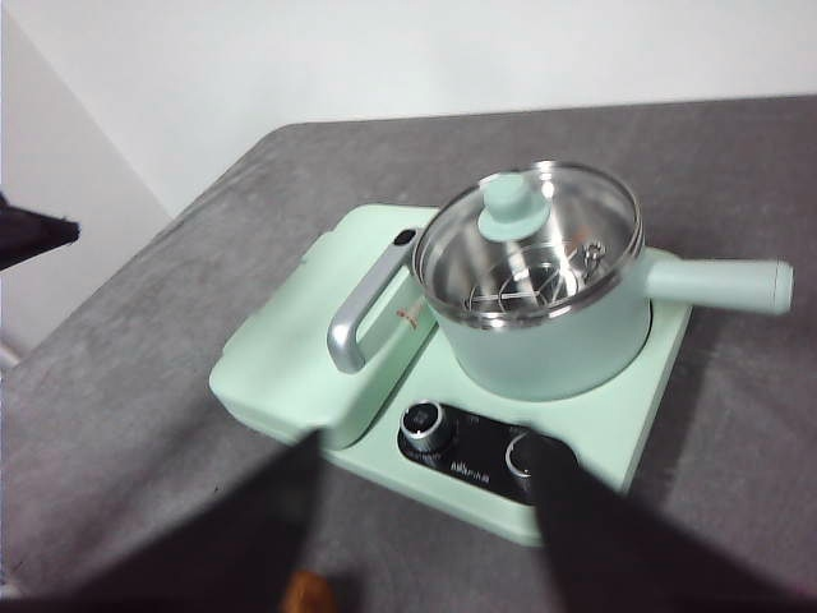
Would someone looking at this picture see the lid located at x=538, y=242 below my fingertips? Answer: No.
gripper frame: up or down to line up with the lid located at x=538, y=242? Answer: It's down.
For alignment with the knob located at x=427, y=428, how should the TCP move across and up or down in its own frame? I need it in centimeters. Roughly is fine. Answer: Go 1 cm right and 16 cm down.
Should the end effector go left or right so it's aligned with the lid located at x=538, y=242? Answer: Easy: right.
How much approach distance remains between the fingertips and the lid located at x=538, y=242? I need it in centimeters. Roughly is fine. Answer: About 27 cm, forward only.
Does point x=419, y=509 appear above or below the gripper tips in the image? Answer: In the image, point x=419, y=509 is below the gripper tips.
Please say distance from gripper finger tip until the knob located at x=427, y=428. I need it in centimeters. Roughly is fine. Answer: It measures 29 cm.
